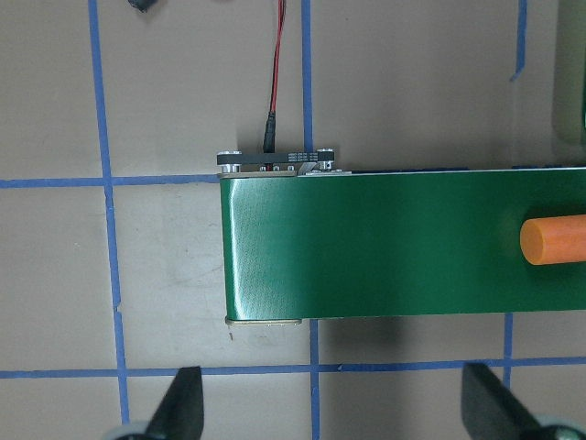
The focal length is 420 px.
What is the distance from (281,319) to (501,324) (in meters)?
0.279

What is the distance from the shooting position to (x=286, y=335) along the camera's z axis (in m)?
0.524

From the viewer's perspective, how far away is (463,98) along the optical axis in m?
0.489

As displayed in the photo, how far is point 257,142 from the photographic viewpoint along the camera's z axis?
19.51 inches

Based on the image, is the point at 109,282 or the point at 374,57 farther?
the point at 109,282

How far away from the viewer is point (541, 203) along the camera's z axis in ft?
1.421

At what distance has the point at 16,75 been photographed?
0.487 meters

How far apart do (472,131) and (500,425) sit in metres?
0.437

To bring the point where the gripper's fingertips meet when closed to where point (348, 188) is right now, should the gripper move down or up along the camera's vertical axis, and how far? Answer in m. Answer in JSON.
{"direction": "up", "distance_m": 0.091}

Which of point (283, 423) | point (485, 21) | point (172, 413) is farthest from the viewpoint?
point (283, 423)

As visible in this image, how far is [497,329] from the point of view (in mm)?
522

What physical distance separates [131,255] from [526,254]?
438 mm

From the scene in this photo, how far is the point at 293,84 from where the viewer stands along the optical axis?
0.488 metres

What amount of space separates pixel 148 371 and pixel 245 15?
44.2 centimetres

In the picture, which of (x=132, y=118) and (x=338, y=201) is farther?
(x=132, y=118)

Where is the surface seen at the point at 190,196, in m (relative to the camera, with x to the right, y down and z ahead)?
(-0.124, -0.030, 0.503)

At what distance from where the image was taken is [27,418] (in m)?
0.538

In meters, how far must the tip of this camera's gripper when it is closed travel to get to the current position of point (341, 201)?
0.284

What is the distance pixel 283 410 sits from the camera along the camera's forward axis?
0.536 metres

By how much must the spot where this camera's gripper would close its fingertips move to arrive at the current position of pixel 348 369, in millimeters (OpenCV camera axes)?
(53, 127, 368)

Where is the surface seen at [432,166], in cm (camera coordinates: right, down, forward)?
(16.1, -6.5, 49.9)

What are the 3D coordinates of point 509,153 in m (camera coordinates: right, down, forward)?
(0.251, -0.080, 0.497)

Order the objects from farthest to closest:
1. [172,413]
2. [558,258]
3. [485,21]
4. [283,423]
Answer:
[283,423] > [485,21] > [558,258] > [172,413]

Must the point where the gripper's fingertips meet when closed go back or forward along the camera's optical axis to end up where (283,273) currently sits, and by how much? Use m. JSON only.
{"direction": "forward", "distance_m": 0.280}

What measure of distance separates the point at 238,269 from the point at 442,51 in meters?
0.335

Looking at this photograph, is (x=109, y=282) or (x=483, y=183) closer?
(x=483, y=183)

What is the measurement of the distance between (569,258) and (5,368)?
2.155 feet
